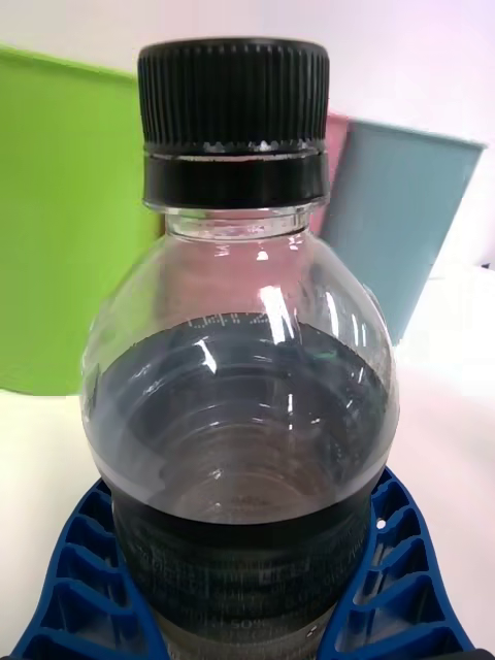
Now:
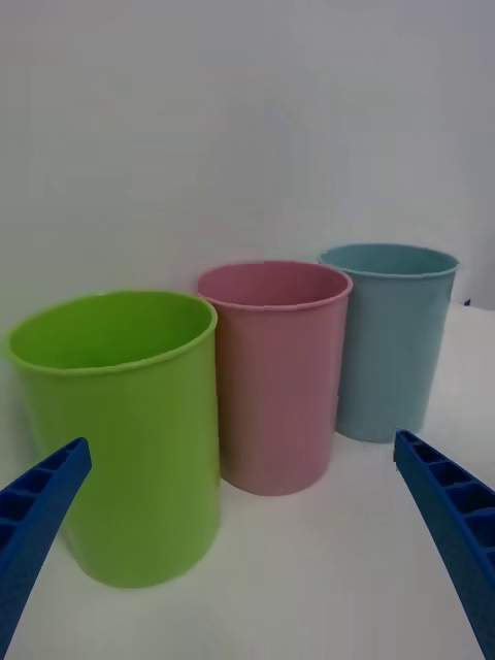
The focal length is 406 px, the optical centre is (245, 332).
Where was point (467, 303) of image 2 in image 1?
[485, 266]
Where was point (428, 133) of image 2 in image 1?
out of view
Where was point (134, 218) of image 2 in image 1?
out of view
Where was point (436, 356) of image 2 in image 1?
[433, 261]
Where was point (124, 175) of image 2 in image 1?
out of view
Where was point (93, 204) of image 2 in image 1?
out of view
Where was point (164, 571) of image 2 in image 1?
[52, 382]
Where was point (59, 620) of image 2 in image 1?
out of view
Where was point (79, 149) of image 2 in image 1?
out of view
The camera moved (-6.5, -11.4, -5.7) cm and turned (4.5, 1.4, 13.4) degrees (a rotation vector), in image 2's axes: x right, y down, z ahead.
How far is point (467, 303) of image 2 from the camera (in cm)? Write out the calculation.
Same point in image 1: (485, 266)
Lens distortion: small
With the camera's turn undone = (485, 266) rotated by (-4.5, -1.4, -13.4) degrees = (451, 248)
Disparity in y = 248 - 303 = -55 px
Pixels from centre = 248 - 332 = -84 px
Depth = (focal length * move down - pixels from centre * move ahead) / disparity = (406 * (-11.4) - (-84) * (-5.7)) / (-55) = (-4628.4 - 478.8) / (-55) = -5107.2 / (-55) = 92.9 cm
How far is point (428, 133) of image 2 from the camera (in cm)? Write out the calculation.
Same point in image 1: out of view, so can't triangulate
Depth ≈ 64.3 cm
